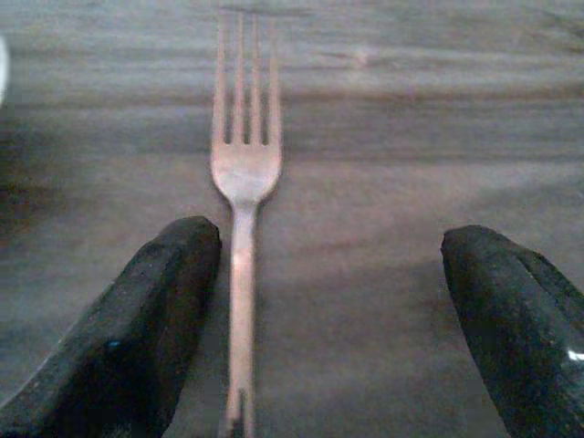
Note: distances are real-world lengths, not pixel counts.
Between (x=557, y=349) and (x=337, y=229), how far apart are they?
59 millimetres

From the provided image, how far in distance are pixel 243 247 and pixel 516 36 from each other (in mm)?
181

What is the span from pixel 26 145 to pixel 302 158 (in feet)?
0.28

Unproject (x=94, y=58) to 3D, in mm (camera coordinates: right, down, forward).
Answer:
(-75, -59, 139)

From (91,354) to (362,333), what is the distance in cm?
5.8

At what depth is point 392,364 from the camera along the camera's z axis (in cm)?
8.5

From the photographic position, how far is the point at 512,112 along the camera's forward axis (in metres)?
0.15

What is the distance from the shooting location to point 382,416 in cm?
7.9

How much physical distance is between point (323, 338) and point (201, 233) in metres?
0.04

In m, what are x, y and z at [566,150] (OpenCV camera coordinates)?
(0.101, -0.024, 0.136)

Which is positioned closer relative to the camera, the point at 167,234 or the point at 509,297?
the point at 509,297

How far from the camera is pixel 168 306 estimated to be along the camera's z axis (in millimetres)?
68

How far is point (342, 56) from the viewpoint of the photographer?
0.518 feet

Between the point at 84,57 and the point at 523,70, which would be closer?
the point at 84,57

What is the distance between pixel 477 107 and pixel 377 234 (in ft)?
0.26

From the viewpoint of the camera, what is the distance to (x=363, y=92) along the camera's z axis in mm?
144

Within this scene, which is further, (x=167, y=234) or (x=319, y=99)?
(x=319, y=99)

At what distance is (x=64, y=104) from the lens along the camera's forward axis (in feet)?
0.41

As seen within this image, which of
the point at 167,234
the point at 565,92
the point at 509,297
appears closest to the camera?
the point at 509,297

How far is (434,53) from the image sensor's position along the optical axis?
0.17m

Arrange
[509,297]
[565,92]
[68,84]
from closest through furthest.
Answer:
[509,297] < [68,84] < [565,92]

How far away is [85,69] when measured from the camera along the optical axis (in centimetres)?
13.5

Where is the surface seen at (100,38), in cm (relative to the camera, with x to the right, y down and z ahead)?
(-7.6, -7.0, 14.7)
